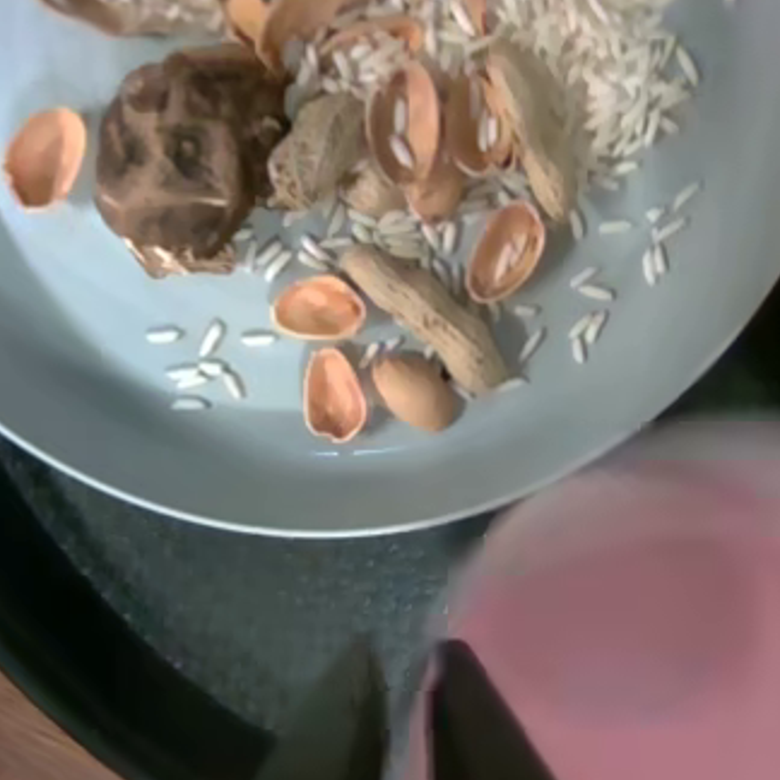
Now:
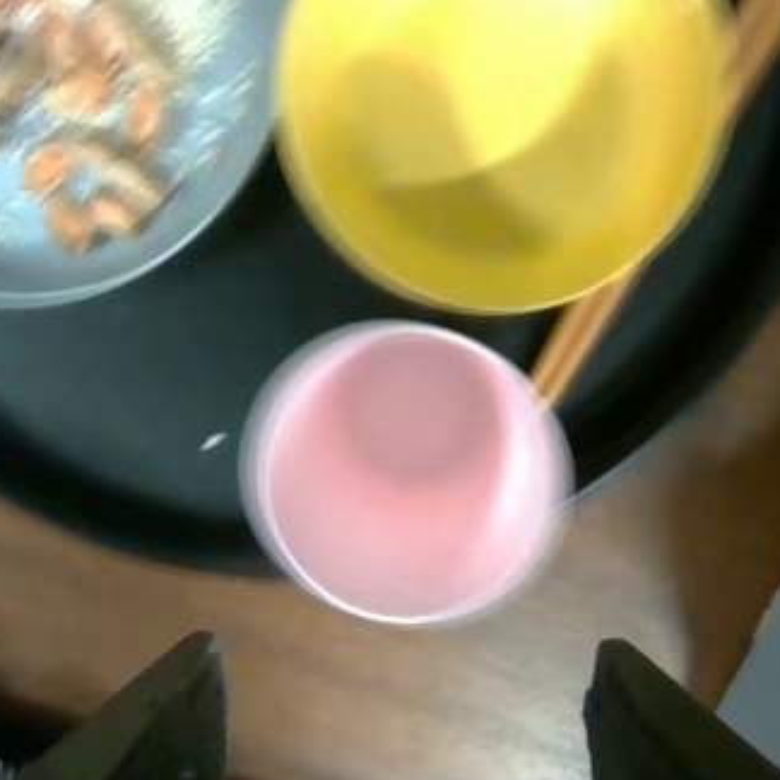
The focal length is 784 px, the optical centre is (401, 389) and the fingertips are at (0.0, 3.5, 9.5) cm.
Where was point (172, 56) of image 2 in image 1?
[577, 153]
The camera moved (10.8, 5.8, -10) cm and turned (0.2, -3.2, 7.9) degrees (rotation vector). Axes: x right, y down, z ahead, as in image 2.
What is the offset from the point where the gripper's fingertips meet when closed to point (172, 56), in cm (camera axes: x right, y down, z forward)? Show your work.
Match in image 1: (577, 153)
Lens distortion: small
Corrected for the turn = (577, 153) rotated by (-0.2, 3.2, -7.9) degrees = (589, 128)
Disparity in x = 589 - 172 = 417 px
Pixels from centre = 589 - 401 = 188 px
Depth = (focal length · move right - pixels from centre · move ahead) / disparity = (784 · 10.8 - 188 · (-10)) / 417 = (8467.2 - (-1880)) / 417 = 10347.2 / 417 = 24.8 cm
Right of the camera ≈ -7.4 cm
Down from the camera ≈ -10.7 cm
Offset = (right, down, depth) - fingertips = (-7.4, -10.7, 24.8) - (0.0, 3.5, 9.5) = (-7.4, -14.2, 15.3) cm
Would the fingertips close on that exact spot? no
